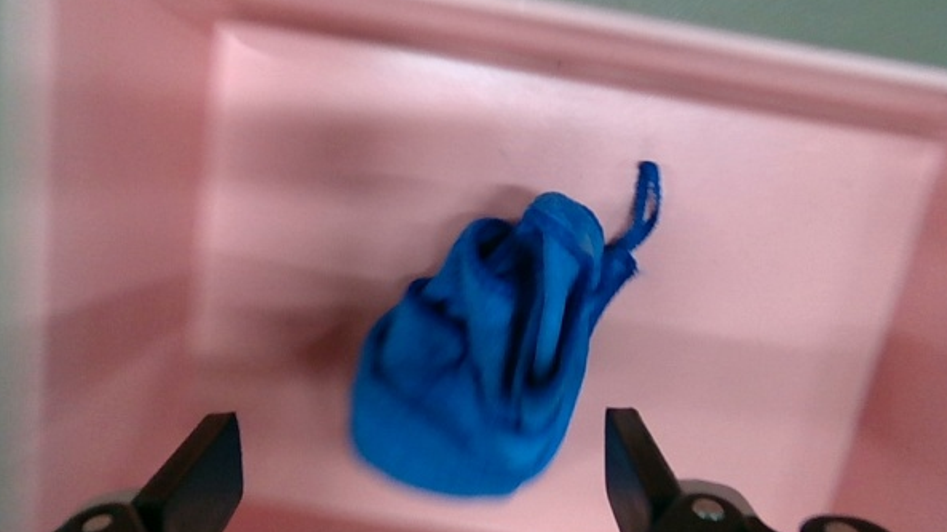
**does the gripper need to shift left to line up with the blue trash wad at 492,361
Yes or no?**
No

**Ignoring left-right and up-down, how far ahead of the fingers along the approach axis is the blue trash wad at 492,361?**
About 2.3 in

